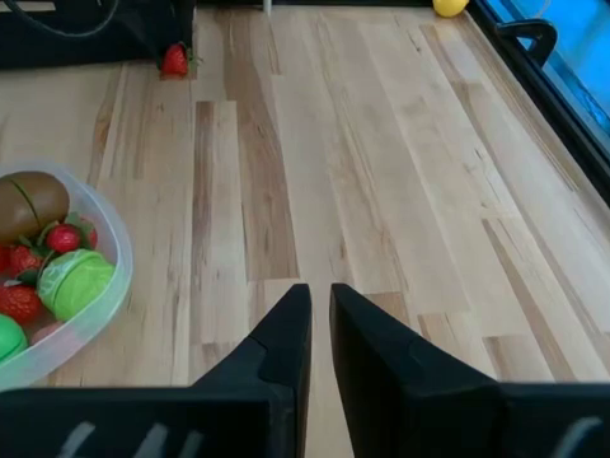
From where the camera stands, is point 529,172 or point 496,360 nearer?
point 496,360

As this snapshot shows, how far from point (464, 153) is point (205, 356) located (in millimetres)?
338

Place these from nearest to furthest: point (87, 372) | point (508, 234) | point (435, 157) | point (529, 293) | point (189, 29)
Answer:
point (87, 372)
point (529, 293)
point (508, 234)
point (435, 157)
point (189, 29)

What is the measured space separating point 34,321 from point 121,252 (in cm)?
7.7

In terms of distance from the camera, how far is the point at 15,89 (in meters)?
0.440

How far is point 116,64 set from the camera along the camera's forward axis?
484 mm

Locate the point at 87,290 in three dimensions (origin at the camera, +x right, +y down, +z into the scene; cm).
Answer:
(-14.4, 4.1, 26.3)

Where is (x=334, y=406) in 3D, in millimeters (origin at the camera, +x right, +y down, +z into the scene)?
(20, 121, 279)

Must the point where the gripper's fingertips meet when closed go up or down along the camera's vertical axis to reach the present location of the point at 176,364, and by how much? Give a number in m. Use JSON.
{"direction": "down", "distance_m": 0.076}

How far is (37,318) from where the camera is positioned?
27.4 cm

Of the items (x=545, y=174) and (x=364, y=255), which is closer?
(x=364, y=255)

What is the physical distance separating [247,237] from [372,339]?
0.948ft

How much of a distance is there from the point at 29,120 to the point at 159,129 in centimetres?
13.5

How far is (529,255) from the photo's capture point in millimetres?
375

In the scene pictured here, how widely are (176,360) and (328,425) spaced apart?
0.374 ft

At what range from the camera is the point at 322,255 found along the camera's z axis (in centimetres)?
35.2

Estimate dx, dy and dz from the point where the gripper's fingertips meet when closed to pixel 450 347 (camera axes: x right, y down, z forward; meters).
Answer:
(0.104, 0.071, 0.205)

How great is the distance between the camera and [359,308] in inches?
3.48

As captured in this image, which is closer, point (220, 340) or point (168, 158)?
point (220, 340)

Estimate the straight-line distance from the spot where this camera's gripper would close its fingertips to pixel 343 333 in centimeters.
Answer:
2.3

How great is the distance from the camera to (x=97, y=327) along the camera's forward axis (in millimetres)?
259

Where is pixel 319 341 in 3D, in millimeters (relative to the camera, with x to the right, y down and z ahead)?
(11, 84, 306)

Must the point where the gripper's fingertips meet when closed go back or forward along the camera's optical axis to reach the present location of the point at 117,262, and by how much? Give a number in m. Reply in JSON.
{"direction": "forward", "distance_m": 0.167}

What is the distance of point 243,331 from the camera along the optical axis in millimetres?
304

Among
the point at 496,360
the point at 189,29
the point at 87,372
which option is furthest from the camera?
the point at 189,29

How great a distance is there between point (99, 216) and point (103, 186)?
0.286ft

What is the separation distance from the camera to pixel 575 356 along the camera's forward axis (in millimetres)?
321
